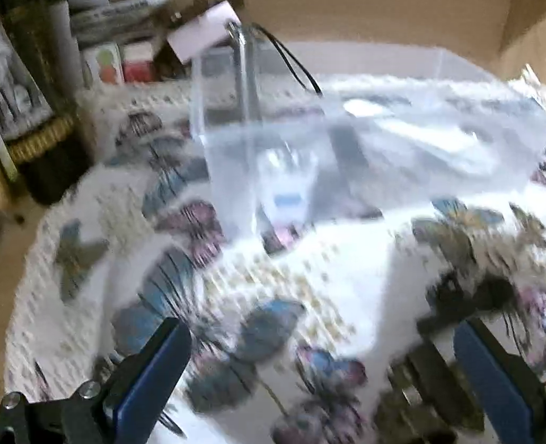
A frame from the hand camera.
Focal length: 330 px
Input: I'd like the distance from the camera to the point at <482, 49>. In meters, please. Number only.
Output: 0.398
Input: I'd like the distance from the camera to the point at <511, 83>. In meters, please. Number only.
Output: 0.367
Input: I'd like the distance from the camera to the point at <244, 237>. In meters, please. Number only.
Output: 0.192
Input: I'd like the distance from the camera to the point at <274, 58>. In meters, please. Number only.
Output: 0.271
Input: I'd like the distance from the camera to the point at <468, 93>. In meters, please. Number only.
Output: 0.264
Input: I'd like the distance from the camera to the point at <460, 84>. In meters, please. Number only.
Output: 0.271
